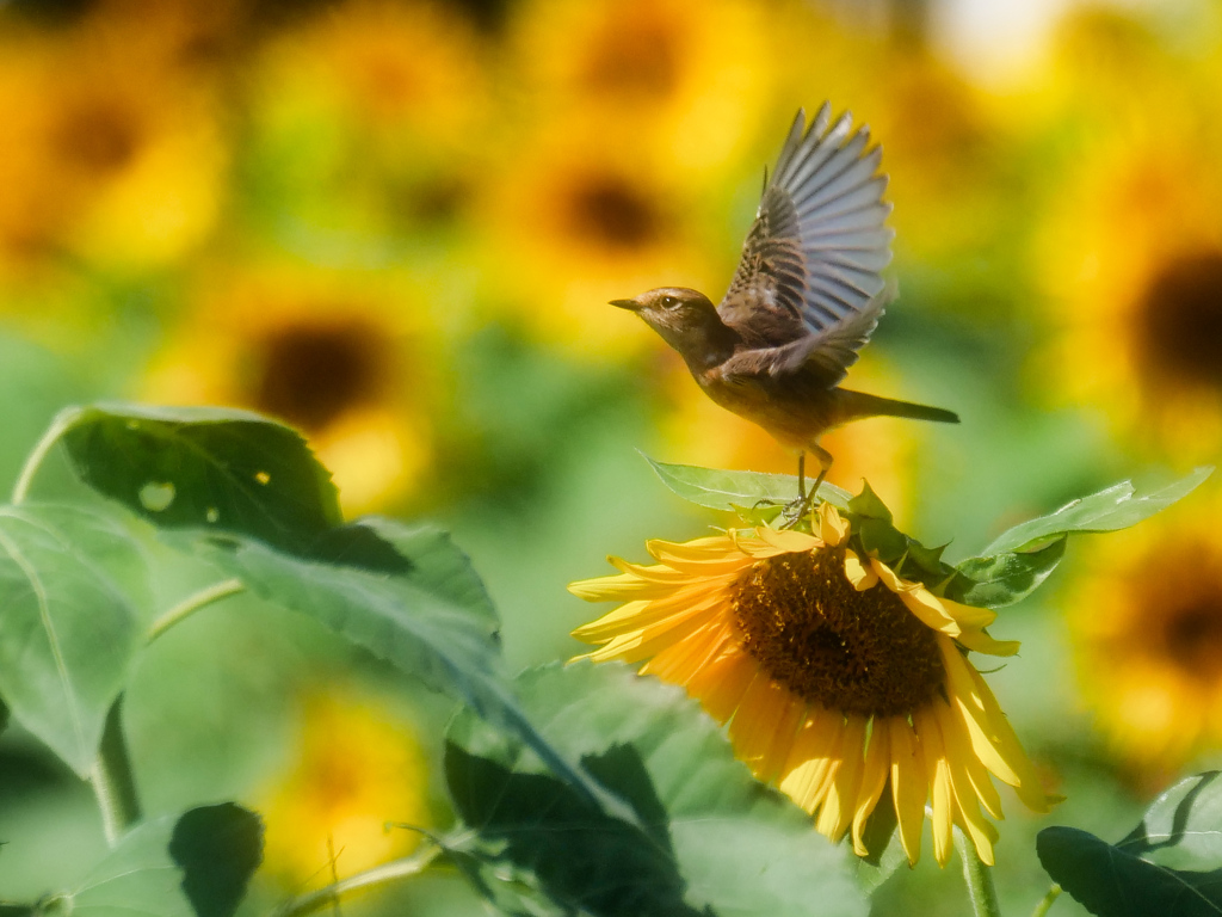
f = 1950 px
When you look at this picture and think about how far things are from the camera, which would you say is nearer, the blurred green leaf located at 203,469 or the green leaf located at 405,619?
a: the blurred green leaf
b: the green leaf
b
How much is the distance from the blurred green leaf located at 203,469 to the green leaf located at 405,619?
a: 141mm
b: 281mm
a
